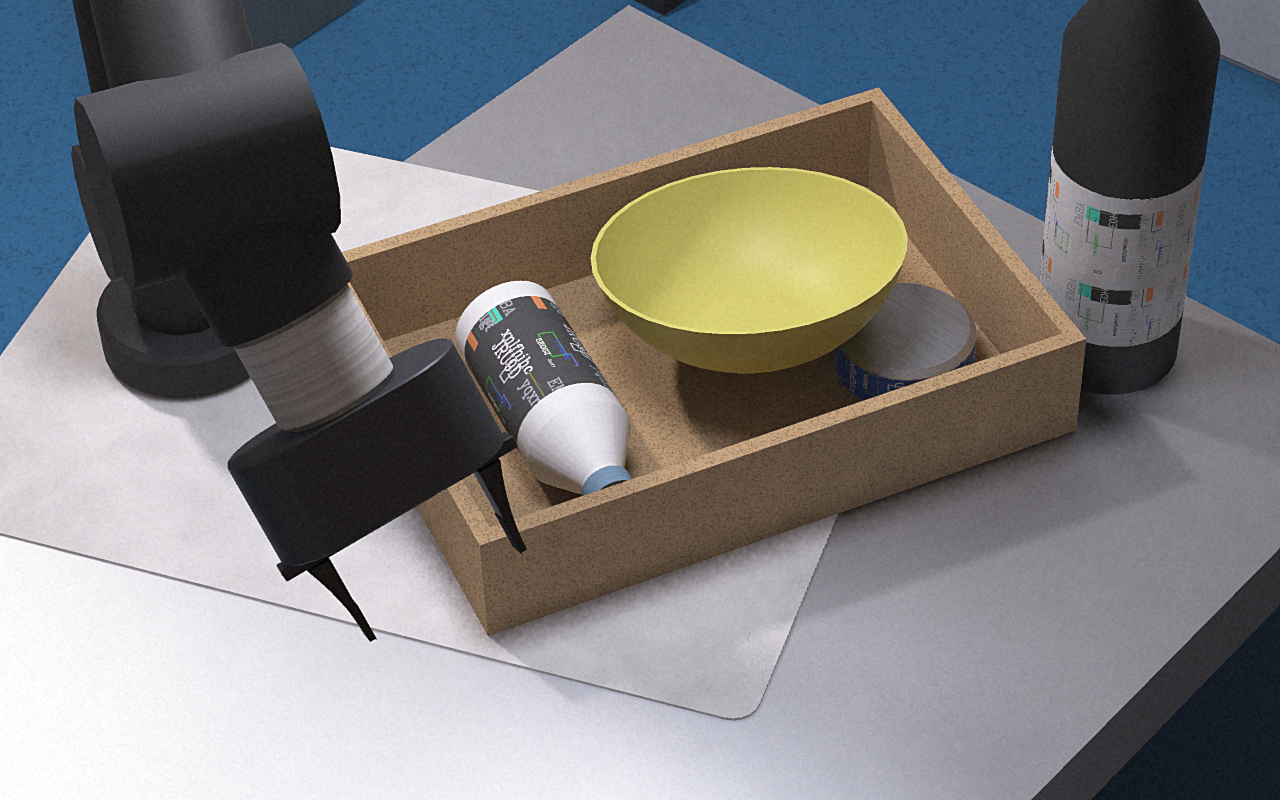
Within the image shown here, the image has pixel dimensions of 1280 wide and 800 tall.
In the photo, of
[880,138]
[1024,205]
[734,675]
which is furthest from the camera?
[1024,205]

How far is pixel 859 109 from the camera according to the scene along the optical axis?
1881 millimetres

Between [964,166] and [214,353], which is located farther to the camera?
[964,166]

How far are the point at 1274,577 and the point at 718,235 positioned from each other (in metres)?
0.537

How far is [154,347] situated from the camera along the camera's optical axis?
5.873ft

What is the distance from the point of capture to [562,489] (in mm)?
1741

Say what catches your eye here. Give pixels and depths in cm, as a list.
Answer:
- can (907, 342): 177.4 cm
- bowl (750, 266): 183.8 cm

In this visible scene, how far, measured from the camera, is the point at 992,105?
3.272m

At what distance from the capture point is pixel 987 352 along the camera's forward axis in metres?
1.816

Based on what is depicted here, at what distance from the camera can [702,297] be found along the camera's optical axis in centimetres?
182.4

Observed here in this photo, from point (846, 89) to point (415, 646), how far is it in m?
1.742

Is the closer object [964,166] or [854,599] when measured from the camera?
[854,599]

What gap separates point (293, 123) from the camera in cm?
121.7

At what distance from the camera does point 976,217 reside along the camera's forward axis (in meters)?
1.797

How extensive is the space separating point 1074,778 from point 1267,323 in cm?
176.3

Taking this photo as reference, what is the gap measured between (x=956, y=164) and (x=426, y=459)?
6.584 feet

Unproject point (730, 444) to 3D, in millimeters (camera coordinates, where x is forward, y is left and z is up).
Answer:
(1765, -54, -27)

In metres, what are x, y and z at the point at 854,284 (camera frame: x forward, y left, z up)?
(1.800, -0.130, 0.070)
